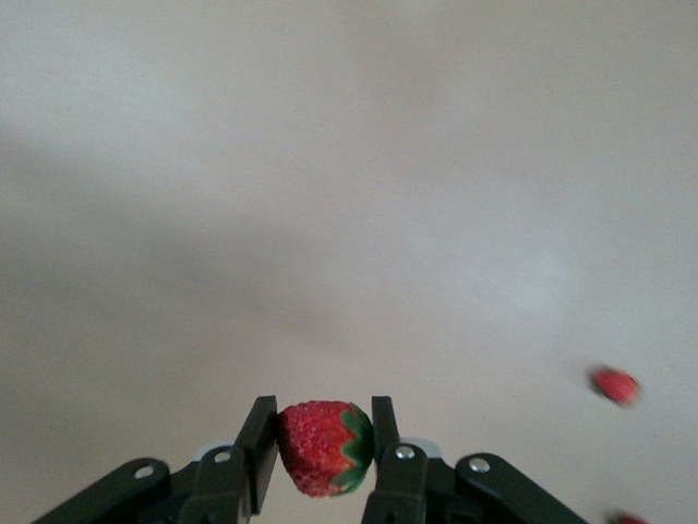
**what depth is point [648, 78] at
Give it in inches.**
About 15.6 inches from the camera.

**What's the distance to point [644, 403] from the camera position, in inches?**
Somewhere near 16.2 inches.

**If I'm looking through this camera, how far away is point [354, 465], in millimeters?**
134 millimeters or so.

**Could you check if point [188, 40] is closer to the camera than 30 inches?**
yes

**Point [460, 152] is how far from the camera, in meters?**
It's 0.404 meters away.

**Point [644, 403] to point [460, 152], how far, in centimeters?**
Around 30.6 centimeters.

